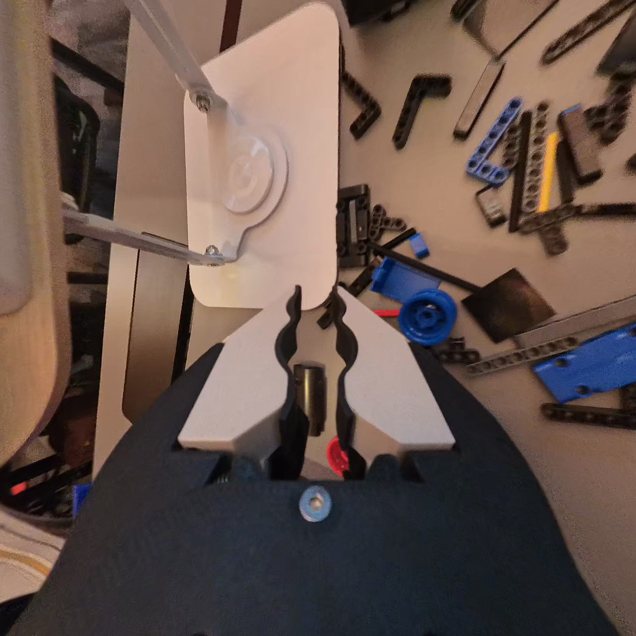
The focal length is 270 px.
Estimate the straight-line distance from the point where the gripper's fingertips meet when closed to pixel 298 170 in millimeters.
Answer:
118

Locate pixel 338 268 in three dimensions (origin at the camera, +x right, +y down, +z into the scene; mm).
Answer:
(16, -38, 204)

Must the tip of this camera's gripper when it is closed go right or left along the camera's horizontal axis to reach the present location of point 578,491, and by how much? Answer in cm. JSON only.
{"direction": "right", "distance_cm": 14.3}

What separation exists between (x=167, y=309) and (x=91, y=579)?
1.000 ft

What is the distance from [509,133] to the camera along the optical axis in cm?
14.7

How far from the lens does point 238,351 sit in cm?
9.0

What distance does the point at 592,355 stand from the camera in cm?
13.4

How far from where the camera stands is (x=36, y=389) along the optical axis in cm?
8.8

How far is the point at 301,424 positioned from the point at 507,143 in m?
0.228

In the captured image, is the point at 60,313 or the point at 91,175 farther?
the point at 91,175

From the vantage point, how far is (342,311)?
115 mm

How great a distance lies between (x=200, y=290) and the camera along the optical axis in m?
0.273

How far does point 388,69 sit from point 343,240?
0.114m

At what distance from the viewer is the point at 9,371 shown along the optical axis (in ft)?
0.278

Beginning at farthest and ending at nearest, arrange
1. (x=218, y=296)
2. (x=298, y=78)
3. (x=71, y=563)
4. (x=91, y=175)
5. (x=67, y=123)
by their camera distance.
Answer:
1. (x=91, y=175)
2. (x=67, y=123)
3. (x=218, y=296)
4. (x=298, y=78)
5. (x=71, y=563)

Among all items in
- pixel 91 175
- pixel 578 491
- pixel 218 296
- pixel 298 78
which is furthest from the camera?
pixel 91 175

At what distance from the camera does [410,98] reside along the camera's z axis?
167 millimetres

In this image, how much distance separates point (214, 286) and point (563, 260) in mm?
264

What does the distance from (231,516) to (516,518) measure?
53mm

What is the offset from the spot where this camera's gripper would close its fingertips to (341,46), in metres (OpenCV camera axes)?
(0.017, -0.179, 0.039)

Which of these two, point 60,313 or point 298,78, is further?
point 298,78

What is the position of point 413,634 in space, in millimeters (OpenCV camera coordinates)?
(13, 43, 36)

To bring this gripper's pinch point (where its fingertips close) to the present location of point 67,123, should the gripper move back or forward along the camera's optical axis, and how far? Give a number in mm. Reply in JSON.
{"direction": "forward", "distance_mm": 707}

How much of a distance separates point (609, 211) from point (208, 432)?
196mm

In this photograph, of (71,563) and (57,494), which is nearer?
(71,563)

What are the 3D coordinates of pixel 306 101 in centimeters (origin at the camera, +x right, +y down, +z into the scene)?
(-0.9, -16.5, 20.4)

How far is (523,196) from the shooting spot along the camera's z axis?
0.470ft
